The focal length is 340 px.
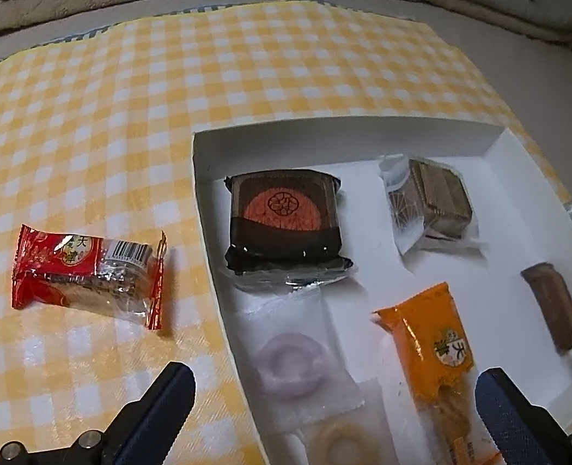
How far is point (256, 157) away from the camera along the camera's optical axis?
0.246 m

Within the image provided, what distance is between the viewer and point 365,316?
8.15 inches

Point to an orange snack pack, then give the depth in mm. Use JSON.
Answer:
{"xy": [436, 354], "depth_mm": 173}

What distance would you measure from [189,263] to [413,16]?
0.658 meters

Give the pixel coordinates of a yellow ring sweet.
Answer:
[345,452]

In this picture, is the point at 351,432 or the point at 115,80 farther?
the point at 115,80

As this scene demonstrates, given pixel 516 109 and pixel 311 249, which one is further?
pixel 516 109

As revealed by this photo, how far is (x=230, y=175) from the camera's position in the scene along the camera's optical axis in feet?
0.802

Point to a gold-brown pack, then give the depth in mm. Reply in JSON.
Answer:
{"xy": [434, 204], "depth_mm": 226}

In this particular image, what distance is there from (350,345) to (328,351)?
1.5cm

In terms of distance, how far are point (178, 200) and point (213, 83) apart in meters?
0.145

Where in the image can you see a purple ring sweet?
(290,364)

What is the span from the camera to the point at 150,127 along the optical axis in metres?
0.275

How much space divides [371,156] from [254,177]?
0.113 m

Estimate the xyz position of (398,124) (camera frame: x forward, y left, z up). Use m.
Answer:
(0.264, -0.090, 0.091)

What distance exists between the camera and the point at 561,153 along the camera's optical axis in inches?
15.84

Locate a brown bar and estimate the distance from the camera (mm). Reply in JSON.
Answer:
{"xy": [554, 304], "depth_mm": 223}

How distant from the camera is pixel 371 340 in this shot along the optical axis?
0.199 meters

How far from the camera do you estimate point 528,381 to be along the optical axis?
0.640 feet

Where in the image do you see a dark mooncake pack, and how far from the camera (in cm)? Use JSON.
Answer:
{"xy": [284, 229], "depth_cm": 19.9}

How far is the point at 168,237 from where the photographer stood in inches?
8.84

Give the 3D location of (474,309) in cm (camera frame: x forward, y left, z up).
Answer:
(22.2, -13.7, -5.5)

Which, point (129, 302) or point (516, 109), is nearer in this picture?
point (129, 302)
